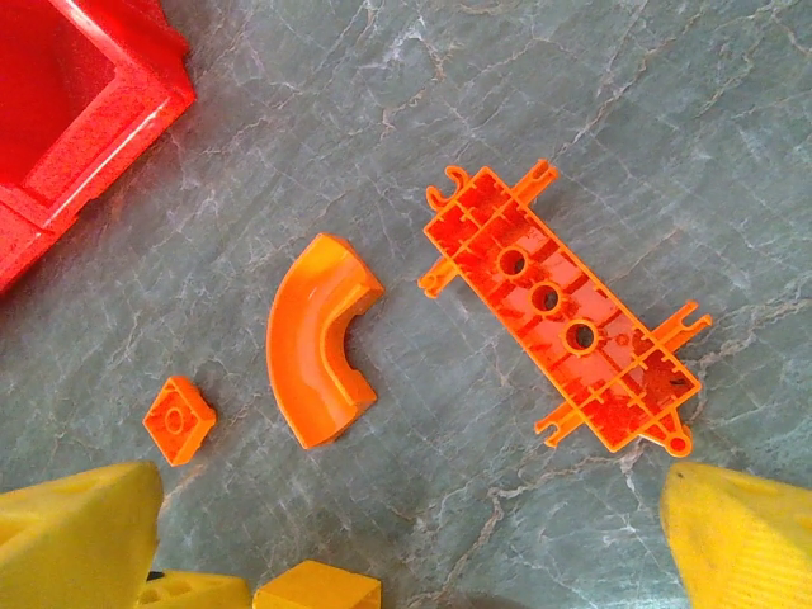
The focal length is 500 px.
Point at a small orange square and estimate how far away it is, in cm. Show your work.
Location: (179, 420)
Edge pixels: (158, 447), (199, 392)
Span in the image = √((199 − 158)² + (447 − 392)²) = 69 px
Real span ≈ 3.5 cm
Distance = focal length × real span / span in the image = 500 × 3.5 / 69 = 25.4 cm
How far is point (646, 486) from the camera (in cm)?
16.0
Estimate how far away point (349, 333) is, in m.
0.217
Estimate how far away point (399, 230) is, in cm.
21.0
